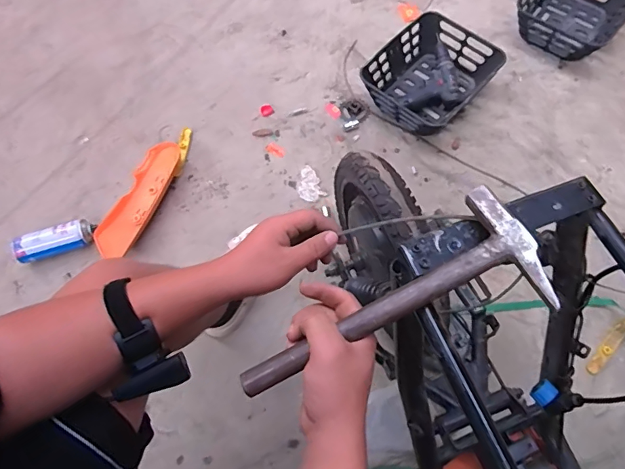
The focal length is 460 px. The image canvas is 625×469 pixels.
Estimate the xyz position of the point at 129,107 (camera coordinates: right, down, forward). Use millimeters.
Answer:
(-518, -363, 1298)

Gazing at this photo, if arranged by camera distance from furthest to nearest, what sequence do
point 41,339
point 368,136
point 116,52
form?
point 116,52 → point 368,136 → point 41,339

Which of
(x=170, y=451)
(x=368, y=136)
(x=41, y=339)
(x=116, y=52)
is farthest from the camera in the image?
(x=116, y=52)

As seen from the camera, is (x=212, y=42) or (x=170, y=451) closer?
(x=170, y=451)

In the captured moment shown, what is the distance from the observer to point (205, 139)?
1.250 m

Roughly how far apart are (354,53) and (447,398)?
3.441ft

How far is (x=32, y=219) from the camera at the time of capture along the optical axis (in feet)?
3.835

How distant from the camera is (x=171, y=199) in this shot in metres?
1.188

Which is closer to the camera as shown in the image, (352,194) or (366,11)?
(352,194)

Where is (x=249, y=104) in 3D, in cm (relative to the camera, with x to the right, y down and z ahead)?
(-17.8, -37.2, 129.2)

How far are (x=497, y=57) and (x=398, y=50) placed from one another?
267mm

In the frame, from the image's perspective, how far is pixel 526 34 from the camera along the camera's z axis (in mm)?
1346

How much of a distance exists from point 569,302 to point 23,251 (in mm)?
1119

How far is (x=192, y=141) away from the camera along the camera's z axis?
1.240 meters

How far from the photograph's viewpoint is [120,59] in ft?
4.466

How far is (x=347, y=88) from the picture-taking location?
1318mm

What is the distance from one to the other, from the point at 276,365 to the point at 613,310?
0.951 meters

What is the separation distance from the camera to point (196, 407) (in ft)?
3.301

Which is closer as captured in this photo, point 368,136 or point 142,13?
point 368,136

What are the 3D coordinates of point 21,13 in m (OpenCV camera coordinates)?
(-0.919, -0.701, 1.437)

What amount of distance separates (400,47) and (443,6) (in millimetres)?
342

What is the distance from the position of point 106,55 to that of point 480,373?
1.343 meters

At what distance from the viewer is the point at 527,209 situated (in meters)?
0.436
